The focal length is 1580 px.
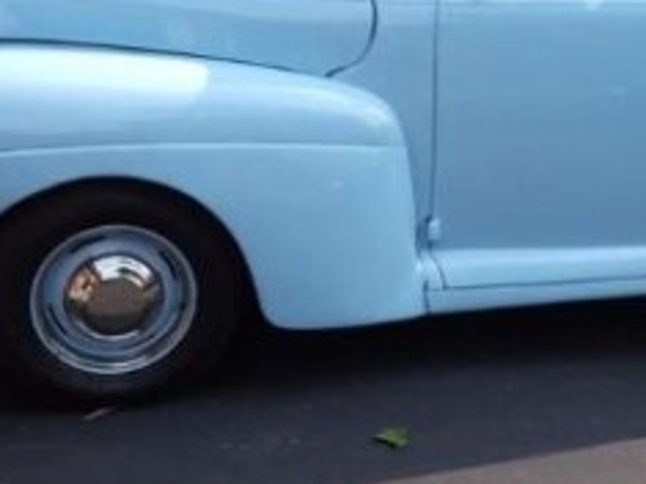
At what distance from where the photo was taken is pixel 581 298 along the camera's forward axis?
195 inches

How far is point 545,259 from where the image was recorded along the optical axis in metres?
4.91

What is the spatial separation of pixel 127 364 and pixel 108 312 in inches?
7.0

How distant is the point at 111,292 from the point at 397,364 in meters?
1.00

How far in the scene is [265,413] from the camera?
4720 mm

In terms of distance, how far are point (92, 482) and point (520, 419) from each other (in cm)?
125

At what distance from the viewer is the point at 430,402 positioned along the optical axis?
4793 mm

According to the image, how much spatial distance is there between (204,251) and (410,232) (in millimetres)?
613

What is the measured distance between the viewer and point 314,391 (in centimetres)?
489

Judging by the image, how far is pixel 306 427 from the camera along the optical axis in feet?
15.2

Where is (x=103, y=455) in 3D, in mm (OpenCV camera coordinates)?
(-591, 576, 4435)

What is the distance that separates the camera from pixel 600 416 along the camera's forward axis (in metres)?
4.67

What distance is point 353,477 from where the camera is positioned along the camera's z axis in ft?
14.1

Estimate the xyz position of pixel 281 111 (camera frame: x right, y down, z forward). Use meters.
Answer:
(-0.12, -0.37, 4.55)

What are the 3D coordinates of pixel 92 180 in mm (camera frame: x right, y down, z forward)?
(-637, -174, 4488)

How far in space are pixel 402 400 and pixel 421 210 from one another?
1.89ft

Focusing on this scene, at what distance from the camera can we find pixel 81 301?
15.1ft

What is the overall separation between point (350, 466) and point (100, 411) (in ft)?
2.62
